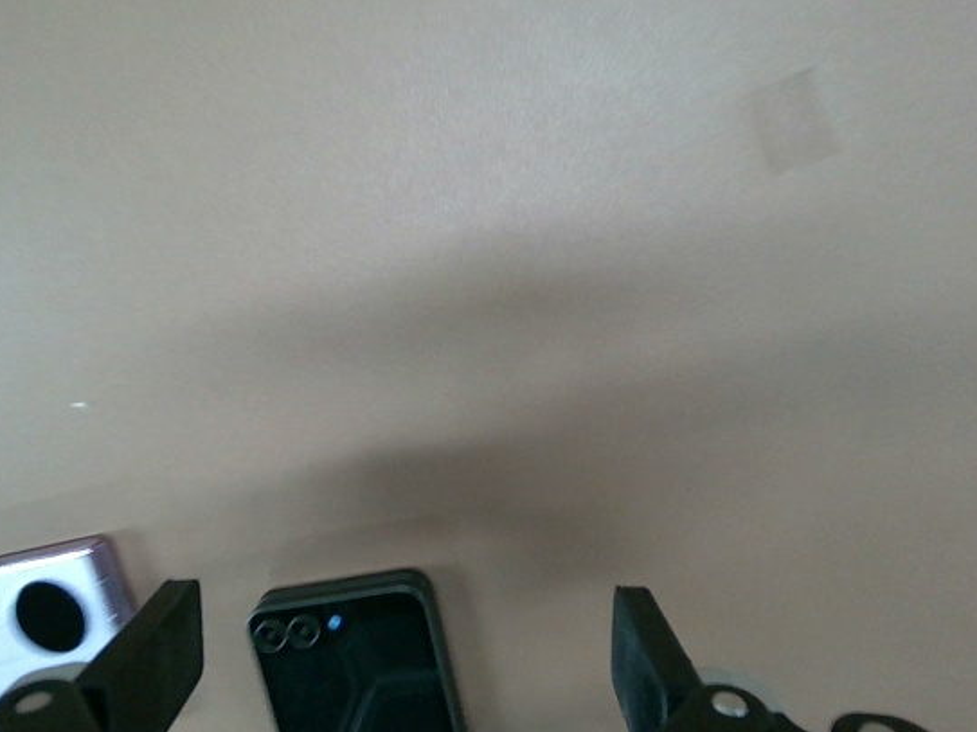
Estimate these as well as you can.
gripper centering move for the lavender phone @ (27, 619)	15.7 cm to the left, 5.8 cm down.
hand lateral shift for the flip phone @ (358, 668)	2.6 cm to the left.
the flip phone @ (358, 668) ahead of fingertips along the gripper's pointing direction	9.5 cm.
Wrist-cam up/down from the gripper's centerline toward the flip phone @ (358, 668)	Down.
